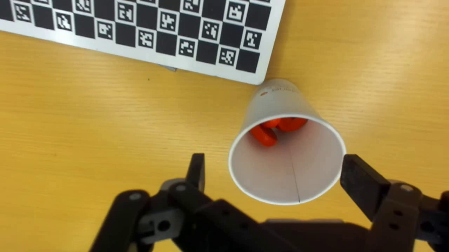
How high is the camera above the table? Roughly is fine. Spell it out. twenty-seven centimetres
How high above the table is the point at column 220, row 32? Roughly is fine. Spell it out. two centimetres
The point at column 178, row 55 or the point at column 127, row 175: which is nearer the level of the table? the point at column 127, row 175
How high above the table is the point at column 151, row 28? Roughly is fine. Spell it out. two centimetres
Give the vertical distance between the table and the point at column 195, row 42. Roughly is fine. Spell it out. two centimetres
